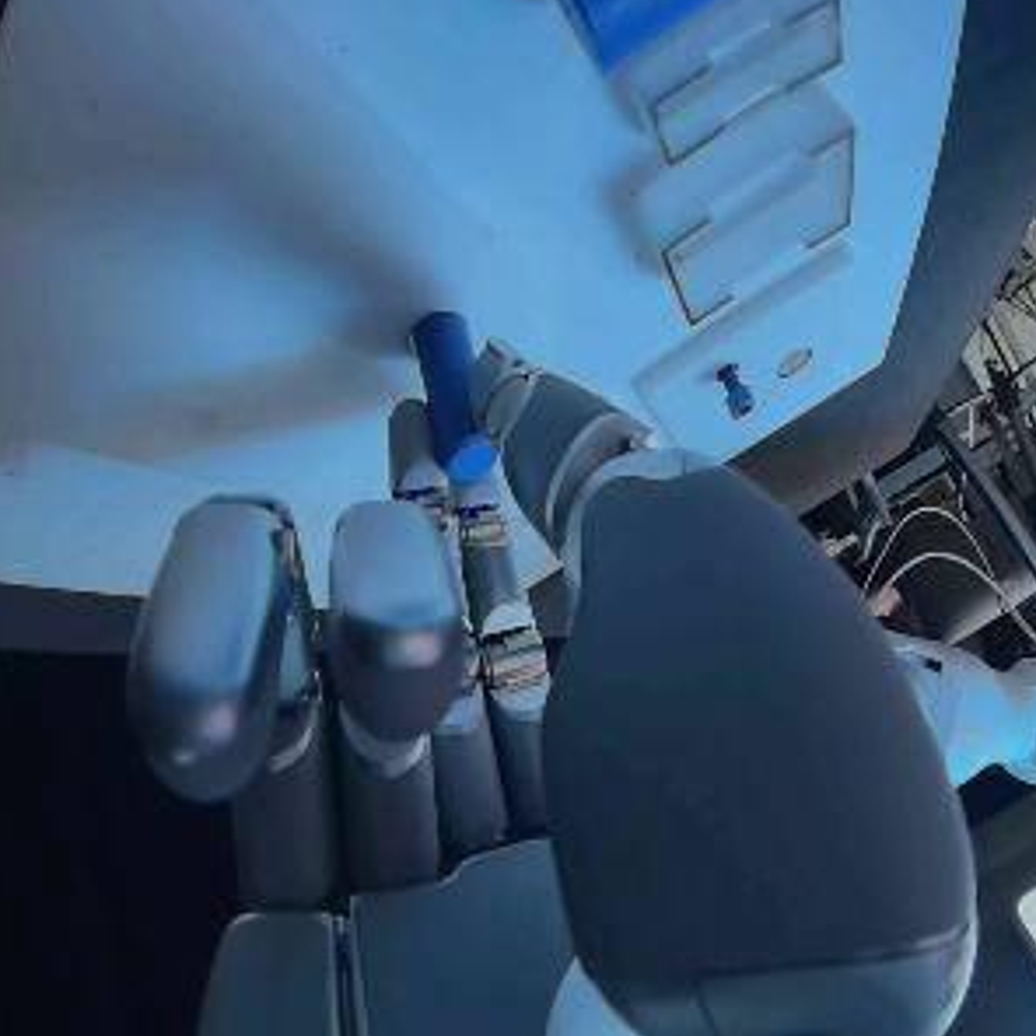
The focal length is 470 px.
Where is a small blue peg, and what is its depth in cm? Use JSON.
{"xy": [446, 390], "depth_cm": 11.8}
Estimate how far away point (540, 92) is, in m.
0.090
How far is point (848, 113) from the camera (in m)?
0.115
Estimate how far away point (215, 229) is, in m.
0.078
